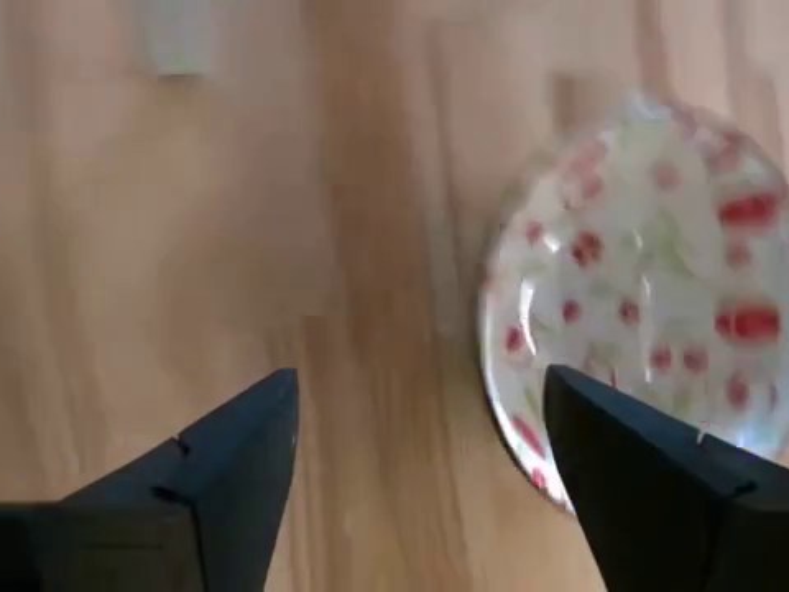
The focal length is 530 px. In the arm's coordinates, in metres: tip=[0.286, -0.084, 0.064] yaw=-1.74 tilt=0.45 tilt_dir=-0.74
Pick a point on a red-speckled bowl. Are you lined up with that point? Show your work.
Red-speckled bowl: at (658, 296)
Spot straight below the gripper: (355, 354)
Gap right in the picture ≈ 0.104 m
Gap up in the picture ≈ 0.020 m
Picture right, in the arm's axes = (cos(yaw), sin(yaw)) = (cos(-1.74), sin(-1.74)) = (-0.168, -0.986)
Picture up, in the arm's axes = (-sin(yaw), cos(yaw)) = (0.986, -0.168)
Move = gap right × picture right + gap up × picture up = 0.104 × (-0.168, -0.986) + 0.020 × (0.986, -0.168) = (0.002, -0.106) m
New position = tip + move = (0.286, -0.084) + (0.002, -0.106) = (0.288, -0.190) m
Distance to move = √(0.002² + (-0.106)²) = 0.106 m
Lined up (within 0.02 m)? 0.106 ≥ 0.02, so no
